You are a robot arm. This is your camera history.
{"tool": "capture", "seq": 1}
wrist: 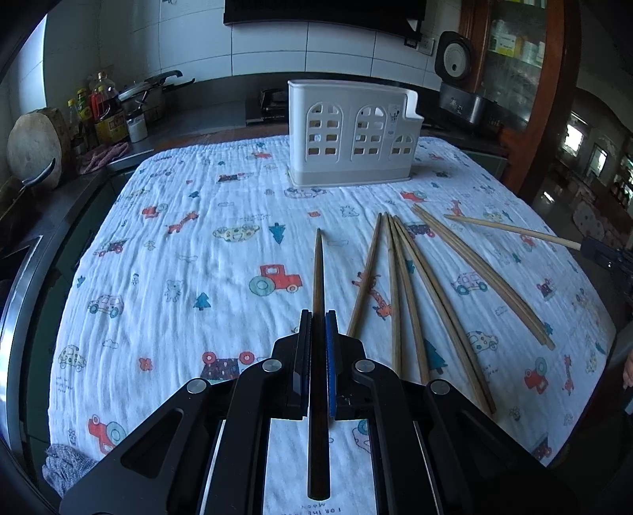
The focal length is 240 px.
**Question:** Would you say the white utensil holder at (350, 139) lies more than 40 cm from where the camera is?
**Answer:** No.

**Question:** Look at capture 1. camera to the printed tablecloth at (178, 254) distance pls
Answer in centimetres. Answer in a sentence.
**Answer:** From the lens, the printed tablecloth at (178, 254) is about 22.8 cm away.

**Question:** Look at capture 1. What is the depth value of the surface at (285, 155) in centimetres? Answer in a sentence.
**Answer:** The estimated depth of the surface at (285, 155) from the camera is 40.2 cm.

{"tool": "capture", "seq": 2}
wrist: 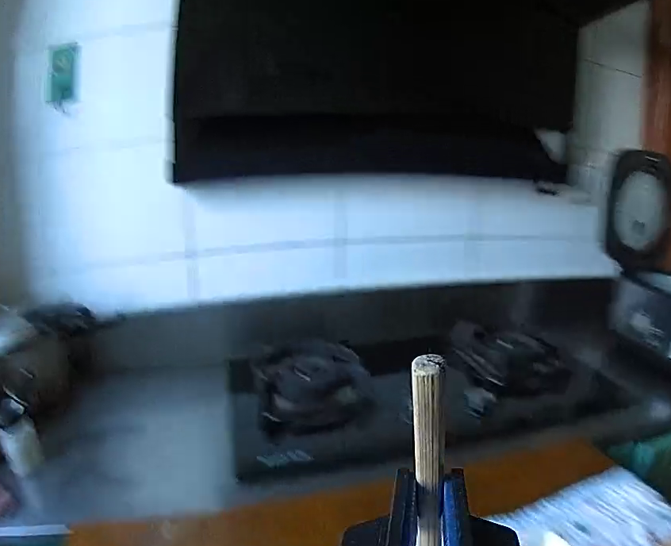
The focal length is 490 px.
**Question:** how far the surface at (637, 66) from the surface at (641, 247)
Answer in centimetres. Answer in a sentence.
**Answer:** distance from the surface at (637, 66) to the surface at (641, 247) is roughly 54.5 cm

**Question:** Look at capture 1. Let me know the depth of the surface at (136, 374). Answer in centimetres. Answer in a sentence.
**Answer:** Along the camera's viewing axis, the surface at (136, 374) is 13.6 cm out.

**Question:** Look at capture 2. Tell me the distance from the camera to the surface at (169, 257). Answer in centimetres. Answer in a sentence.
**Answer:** As far as I can tell, the surface at (169, 257) is 101.9 cm from the camera.

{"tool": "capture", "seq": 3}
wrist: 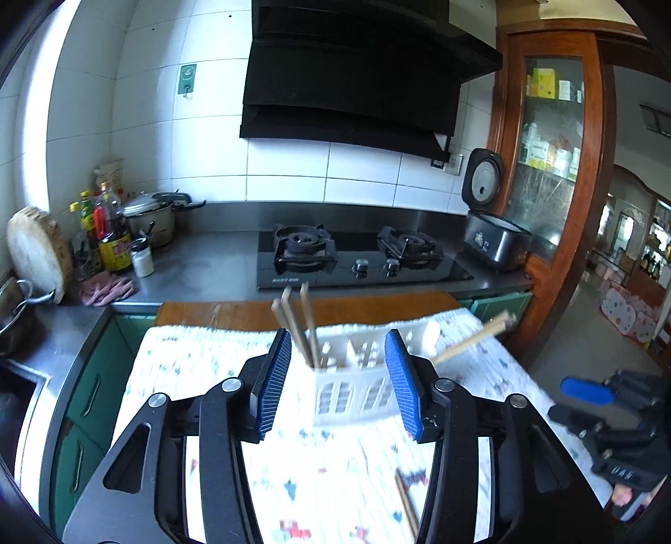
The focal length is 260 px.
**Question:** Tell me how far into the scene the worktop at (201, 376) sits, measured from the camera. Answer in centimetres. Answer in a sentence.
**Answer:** In this image, the depth of the worktop at (201, 376) is roughly 37.2 cm.

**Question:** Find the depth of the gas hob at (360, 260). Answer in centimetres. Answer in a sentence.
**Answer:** The gas hob at (360, 260) appears at a camera distance of 81.2 cm.

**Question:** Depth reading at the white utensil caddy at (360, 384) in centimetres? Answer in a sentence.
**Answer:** From where the picture was taken, the white utensil caddy at (360, 384) is about 28.4 cm away.

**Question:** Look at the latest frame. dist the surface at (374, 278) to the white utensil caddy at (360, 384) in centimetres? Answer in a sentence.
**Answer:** A string stretched from the surface at (374, 278) to the white utensil caddy at (360, 384) would measure 51.8 cm.

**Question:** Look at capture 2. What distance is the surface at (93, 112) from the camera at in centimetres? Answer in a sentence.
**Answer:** The distance from the camera to the surface at (93, 112) is 90.7 cm.

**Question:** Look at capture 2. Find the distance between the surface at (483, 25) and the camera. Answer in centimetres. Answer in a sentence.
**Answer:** In camera coordinates, the surface at (483, 25) has a depth of 92.1 cm.

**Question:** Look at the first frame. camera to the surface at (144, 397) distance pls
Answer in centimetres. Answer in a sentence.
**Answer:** Relative to the camera, the surface at (144, 397) sits at a depth of 12.6 cm.

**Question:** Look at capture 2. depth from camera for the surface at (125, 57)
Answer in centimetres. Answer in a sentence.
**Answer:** The camera's distance to the surface at (125, 57) comes out to 89.3 cm.

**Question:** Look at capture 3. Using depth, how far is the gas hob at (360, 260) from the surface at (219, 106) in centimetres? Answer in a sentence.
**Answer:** The real-world distance between the gas hob at (360, 260) and the surface at (219, 106) is approximately 79.8 cm.

